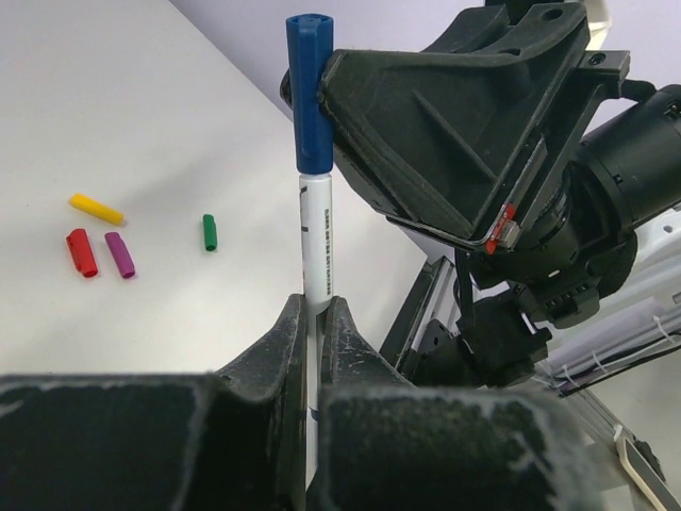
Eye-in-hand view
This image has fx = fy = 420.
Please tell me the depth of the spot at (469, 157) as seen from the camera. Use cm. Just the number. 14.6
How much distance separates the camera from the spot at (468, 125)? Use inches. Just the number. 5.9
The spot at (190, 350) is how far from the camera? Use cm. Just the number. 33.9
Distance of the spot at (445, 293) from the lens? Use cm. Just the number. 66.6
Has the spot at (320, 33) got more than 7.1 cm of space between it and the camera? yes
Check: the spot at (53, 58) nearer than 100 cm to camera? yes
